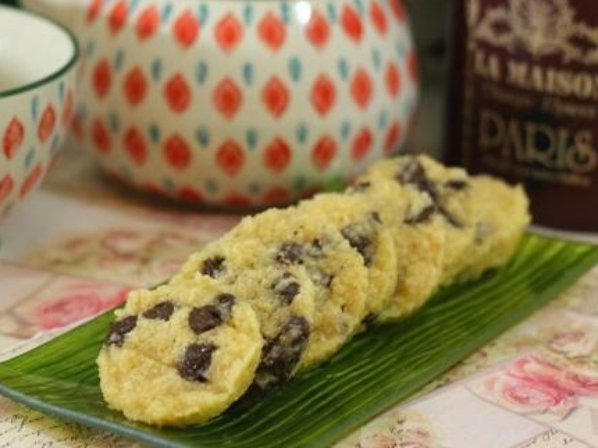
A gripper closing on the chocolate chip cookie at (180, 354) needs an opening of about 50mm.
A grasp on the stack of cookies at (302, 285) requires a jaw opening of about 47mm.
From where the picture was taken, the stack of cookies at (302, 285) is about 668mm away.
Measured in 3D, the distance from the stack of cookies at (302, 285) to the chocolate chip cookie at (180, 354) is 48mm.
